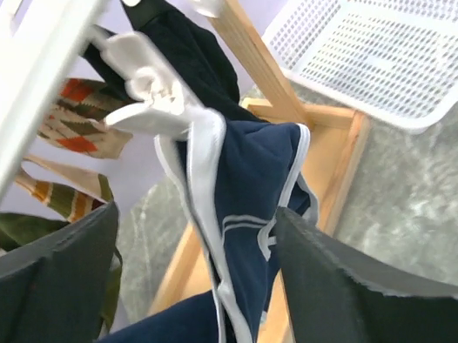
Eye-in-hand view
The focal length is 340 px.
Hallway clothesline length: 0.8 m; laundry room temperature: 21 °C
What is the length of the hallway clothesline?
The hallway clothesline is 0.8 m long.
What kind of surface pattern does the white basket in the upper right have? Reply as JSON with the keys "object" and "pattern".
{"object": "white basket", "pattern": "grid of small holes"}
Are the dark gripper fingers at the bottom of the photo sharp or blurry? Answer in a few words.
Blurry and out of focus
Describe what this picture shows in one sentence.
A dark gripper reaches toward a navy fabric item with white trim hanging from a white plastic holder, with other garments, a wooden frame and a white basket nearby.
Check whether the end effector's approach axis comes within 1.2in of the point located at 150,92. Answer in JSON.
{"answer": false}
